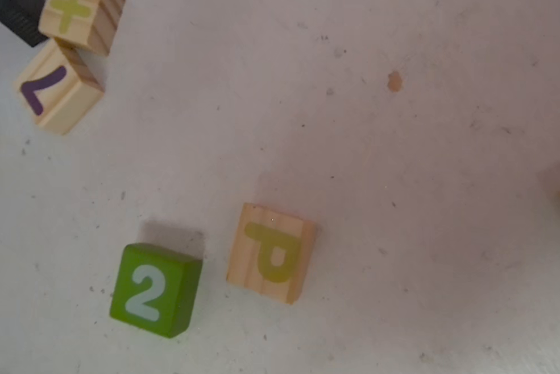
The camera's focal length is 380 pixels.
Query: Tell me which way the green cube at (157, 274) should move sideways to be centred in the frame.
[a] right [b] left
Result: a
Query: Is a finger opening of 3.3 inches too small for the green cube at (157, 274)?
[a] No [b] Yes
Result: a
